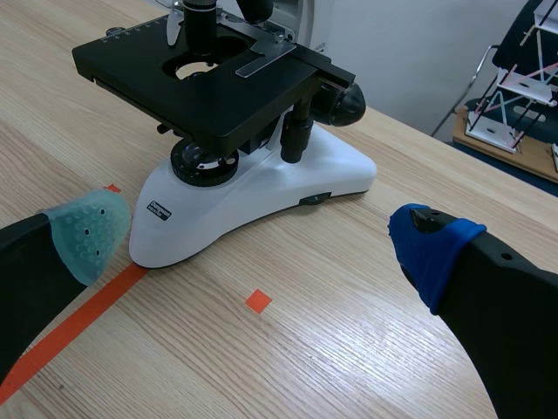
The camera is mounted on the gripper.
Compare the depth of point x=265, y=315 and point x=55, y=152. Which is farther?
Point x=55, y=152 is further away.
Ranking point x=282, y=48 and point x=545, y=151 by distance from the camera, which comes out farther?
Point x=545, y=151, I'd say.
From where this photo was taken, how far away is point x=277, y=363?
About 30.2 centimeters from the camera.
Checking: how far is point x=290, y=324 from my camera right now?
About 32.5 centimeters from the camera.
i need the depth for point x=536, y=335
6.6 centimeters.
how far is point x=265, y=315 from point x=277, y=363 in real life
My estimate is 4.5 centimeters.
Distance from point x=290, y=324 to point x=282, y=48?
Close to 24.5 centimeters.
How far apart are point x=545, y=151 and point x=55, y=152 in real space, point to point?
roughly 130.8 centimeters
